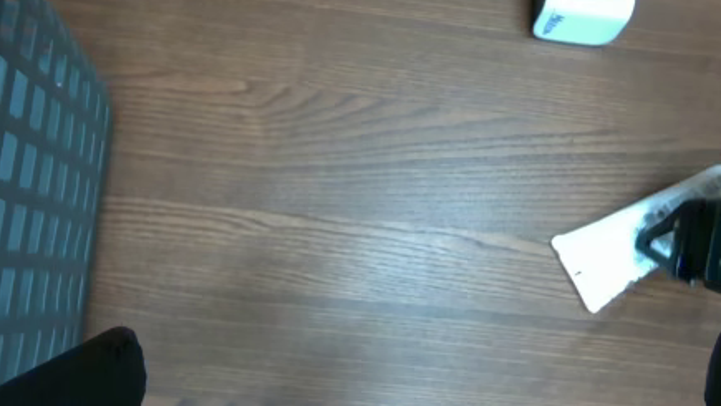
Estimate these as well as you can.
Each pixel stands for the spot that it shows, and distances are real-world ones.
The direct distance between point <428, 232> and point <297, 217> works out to 12.2 cm.
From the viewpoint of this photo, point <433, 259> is 50.2 cm away.
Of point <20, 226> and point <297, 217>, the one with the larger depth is point <297, 217>.
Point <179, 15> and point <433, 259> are 34.0 cm apart.
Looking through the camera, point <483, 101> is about 52.8 cm away.
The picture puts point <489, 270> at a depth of 50.2 cm.
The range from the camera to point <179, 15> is 53.4 cm.
